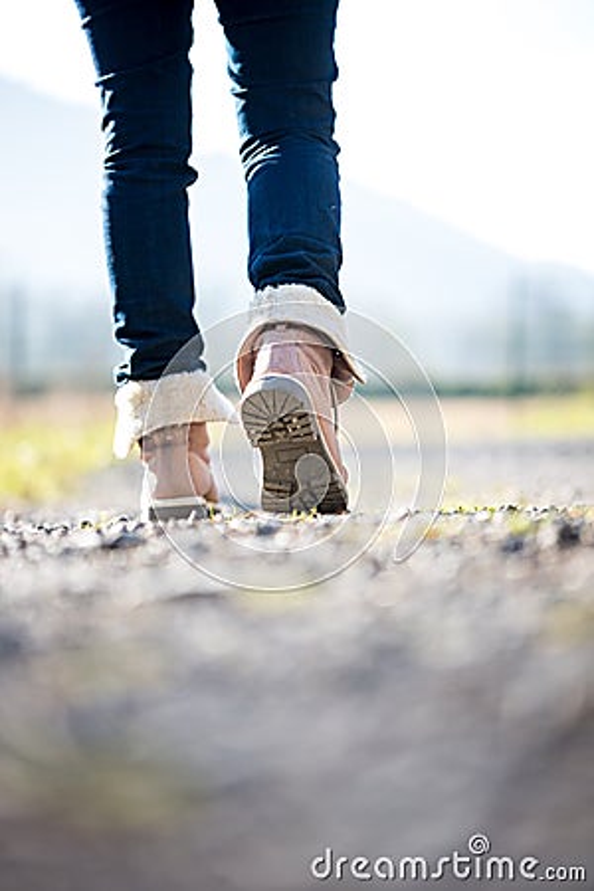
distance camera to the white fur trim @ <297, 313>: 7.3 feet
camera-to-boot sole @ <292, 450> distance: 7.3 feet
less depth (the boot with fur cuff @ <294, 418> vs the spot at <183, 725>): The spot at <183, 725>
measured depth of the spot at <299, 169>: 7.4 feet
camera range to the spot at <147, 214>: 7.7 feet
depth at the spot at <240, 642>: 5.3 feet
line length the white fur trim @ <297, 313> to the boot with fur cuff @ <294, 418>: 0.4 feet
